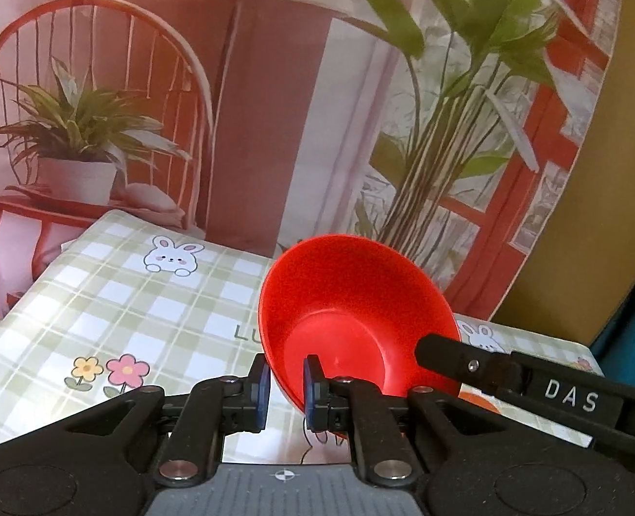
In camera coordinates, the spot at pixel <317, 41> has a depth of 34.5 centimeters.
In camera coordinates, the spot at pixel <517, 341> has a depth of 49.9 centimeters.
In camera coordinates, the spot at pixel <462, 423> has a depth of 7.9 centimeters.
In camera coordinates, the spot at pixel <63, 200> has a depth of 46.4 centimeters.
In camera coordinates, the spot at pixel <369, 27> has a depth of 33.3 centimeters.
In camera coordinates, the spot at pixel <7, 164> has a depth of 39.4 centimeters.
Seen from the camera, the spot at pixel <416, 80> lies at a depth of 36.9 centimeters.
